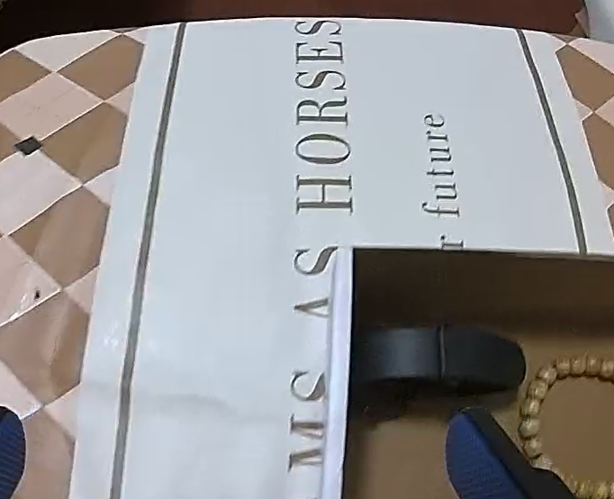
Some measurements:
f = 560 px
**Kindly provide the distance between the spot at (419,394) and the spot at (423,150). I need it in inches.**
~5.1 in

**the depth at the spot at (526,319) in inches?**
~9.5 in

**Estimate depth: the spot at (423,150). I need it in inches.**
~11.5 in

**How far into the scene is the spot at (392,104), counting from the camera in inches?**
~12.1 in

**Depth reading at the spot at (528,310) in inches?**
~9.1 in

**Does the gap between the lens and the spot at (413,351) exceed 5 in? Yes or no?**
yes

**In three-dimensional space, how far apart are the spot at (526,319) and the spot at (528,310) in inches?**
~0.5 in

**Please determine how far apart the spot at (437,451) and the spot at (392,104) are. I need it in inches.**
~7.4 in

